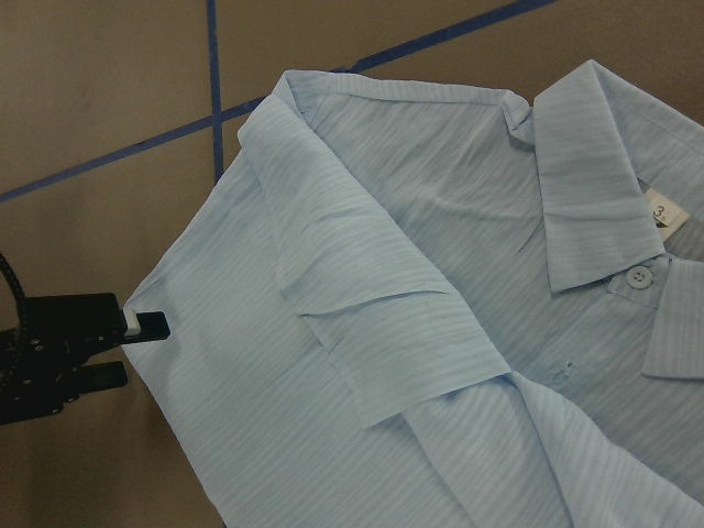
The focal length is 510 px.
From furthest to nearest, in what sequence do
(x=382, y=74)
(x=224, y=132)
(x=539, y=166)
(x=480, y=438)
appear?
1. (x=224, y=132)
2. (x=382, y=74)
3. (x=539, y=166)
4. (x=480, y=438)

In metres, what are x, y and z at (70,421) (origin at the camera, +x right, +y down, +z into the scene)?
(-0.258, 0.146, 0.464)

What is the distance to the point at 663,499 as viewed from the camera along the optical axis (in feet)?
0.78

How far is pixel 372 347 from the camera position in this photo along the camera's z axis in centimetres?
31.3

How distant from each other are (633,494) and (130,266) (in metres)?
0.41

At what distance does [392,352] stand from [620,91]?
201mm

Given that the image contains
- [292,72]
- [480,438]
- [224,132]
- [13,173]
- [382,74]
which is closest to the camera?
[480,438]

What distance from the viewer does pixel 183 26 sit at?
0.47 metres

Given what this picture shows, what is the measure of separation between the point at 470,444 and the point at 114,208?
0.38 metres

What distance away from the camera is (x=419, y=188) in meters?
0.34

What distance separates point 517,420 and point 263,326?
0.20 meters

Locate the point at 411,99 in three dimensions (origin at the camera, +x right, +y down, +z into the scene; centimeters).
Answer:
(4.1, -11.3, 35.4)

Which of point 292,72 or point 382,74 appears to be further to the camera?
point 292,72

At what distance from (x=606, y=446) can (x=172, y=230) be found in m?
0.36

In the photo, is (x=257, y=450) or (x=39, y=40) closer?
(x=257, y=450)

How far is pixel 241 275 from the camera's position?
40.0 centimetres

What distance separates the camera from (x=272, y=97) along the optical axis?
390mm

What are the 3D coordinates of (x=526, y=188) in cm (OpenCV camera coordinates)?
(10.7, -4.5, 31.4)

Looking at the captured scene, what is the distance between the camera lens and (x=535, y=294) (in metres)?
0.30

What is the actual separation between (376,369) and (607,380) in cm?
12.9

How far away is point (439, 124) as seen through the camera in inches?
13.51

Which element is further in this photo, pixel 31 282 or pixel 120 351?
pixel 31 282

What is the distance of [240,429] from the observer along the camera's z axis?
14.94 inches
